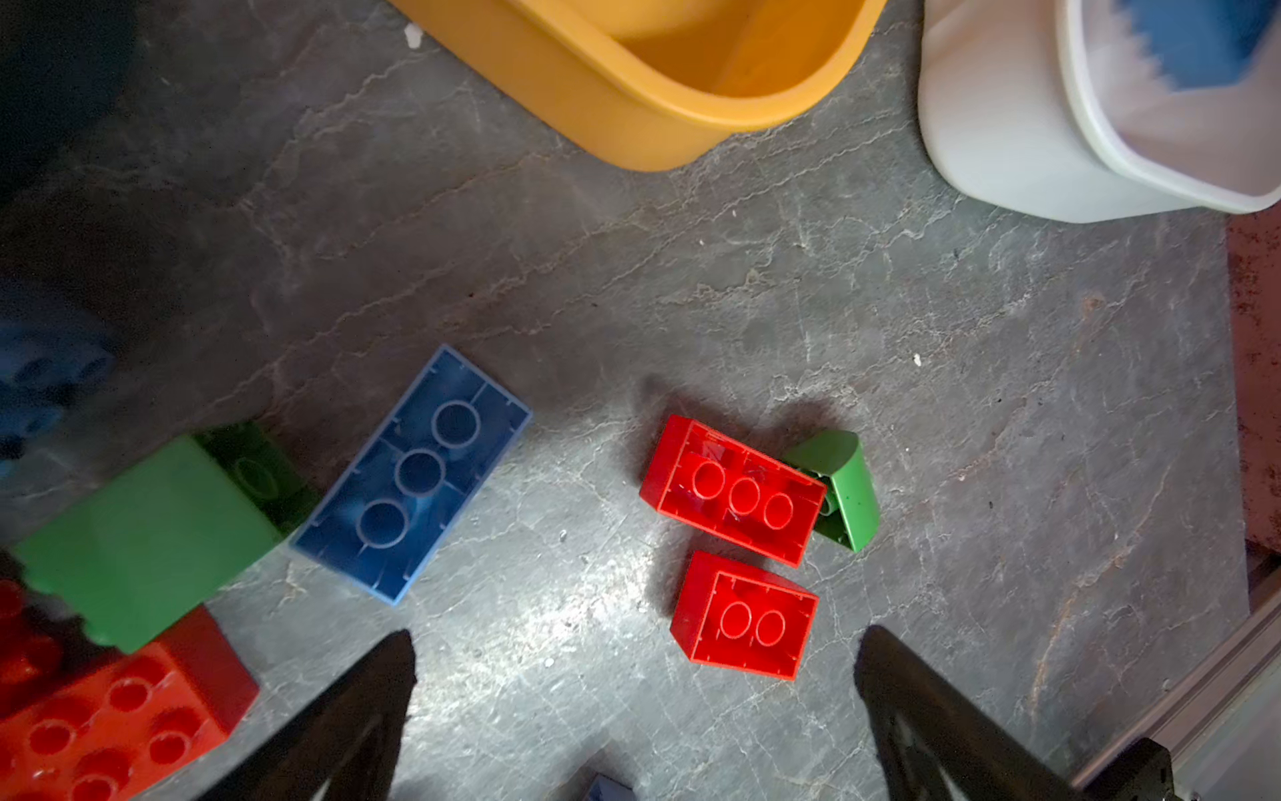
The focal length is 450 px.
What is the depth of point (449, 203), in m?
0.146
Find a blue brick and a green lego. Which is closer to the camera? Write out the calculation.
Blue brick: at (375, 529), depth ≈ 12.9 cm
Green lego: at (829, 454), depth ≈ 17.8 cm
Compare the depths: 12.9 < 17.8
Closer to the camera: blue brick
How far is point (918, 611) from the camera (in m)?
0.225
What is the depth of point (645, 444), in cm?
17.4
